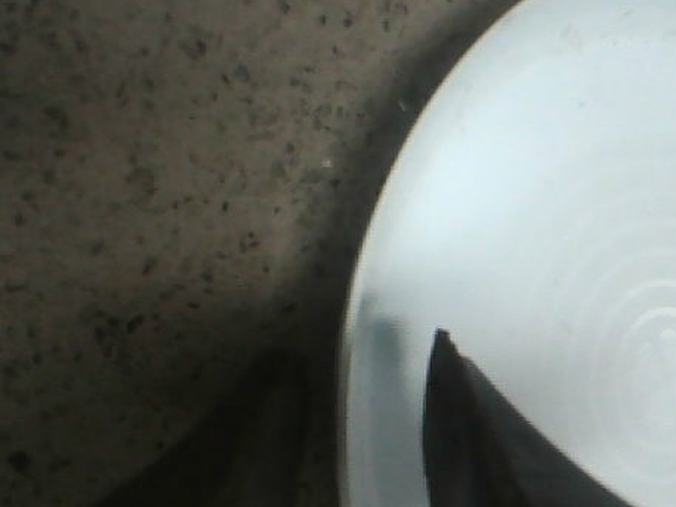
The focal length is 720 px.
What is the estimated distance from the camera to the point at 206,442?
3.55 inches

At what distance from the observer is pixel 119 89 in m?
0.119

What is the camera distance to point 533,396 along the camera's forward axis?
0.147m

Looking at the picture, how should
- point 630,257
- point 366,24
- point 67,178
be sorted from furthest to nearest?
1. point 630,257
2. point 366,24
3. point 67,178

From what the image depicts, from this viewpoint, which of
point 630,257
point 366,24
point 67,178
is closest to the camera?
point 67,178

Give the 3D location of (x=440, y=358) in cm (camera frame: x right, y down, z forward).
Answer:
(1.7, 1.8, 12.4)

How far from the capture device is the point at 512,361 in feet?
0.477

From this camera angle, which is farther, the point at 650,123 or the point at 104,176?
the point at 650,123

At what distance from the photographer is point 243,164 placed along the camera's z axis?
0.127 meters

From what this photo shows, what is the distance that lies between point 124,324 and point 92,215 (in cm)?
1.8

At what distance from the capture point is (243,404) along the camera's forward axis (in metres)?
0.101

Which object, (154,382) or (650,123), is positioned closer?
(154,382)

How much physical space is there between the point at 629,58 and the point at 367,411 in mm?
94

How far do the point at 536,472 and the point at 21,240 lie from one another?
81mm

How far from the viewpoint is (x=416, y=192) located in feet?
0.435

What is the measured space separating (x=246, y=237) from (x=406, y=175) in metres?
0.030

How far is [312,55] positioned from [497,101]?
37mm

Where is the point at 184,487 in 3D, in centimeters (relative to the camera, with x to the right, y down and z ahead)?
(-1.6, 2.5, 7.9)

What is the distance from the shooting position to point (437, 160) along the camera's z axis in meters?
0.134

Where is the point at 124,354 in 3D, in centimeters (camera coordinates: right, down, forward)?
(-3.4, 1.6, 11.8)

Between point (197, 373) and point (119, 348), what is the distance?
0.52 inches

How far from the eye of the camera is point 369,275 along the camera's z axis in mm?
127

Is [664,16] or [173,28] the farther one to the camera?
[664,16]
